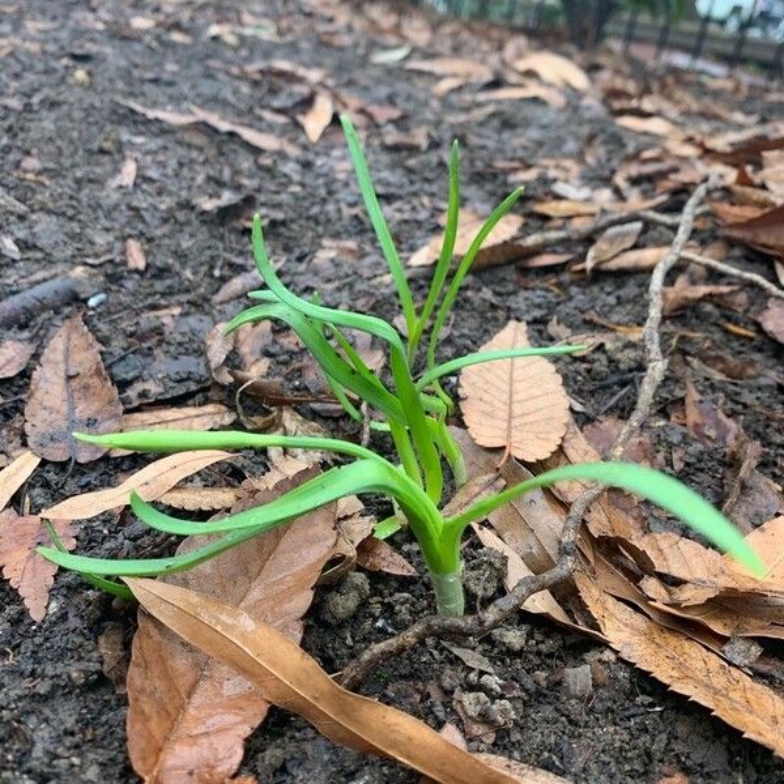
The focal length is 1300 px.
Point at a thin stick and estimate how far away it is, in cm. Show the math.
Pixel: (578, 506)
Edge pixels: (354, 686), (707, 184)
Apparent span = √((707 - 354)² + (686 - 184)²) = 614 px
Physical span ≈ 14.8 cm
Depth = focal length · physical span / apparent span = 1300 · 14.8 / 614 = 31.3 cm
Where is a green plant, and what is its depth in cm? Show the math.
Pixel: (400, 421)
Edge pixels: (81, 437), (703, 499)
Apparent span = √((703 - 81)² + (499 - 437)²) = 625 px
Physical span ≈ 14.4 cm
Depth = focal length · physical span / apparent span = 1300 · 14.4 / 625 = 30.0 cm
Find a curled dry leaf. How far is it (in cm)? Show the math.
Pixel: (137, 482)
Edge pixels: (42, 516), (229, 452)
Apparent span = √((229 - 42)² + (516 - 452)²) = 198 px
Physical span ≈ 5.2 cm
Depth = focal length · physical span / apparent span = 1300 · 5.2 / 198 = 34.1 cm
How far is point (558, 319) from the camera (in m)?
0.448
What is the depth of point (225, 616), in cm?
29.5
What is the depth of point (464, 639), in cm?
31.7
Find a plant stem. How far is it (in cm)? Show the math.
Pixel: (448, 593)
Edge pixels: (443, 575), (455, 616)
Apparent span = √((455 - 443)² + (616 - 575)²) = 43 px
Physical span ≈ 1.0 cm
Depth = focal length · physical span / apparent span = 1300 · 1.0 / 43 = 30.2 cm
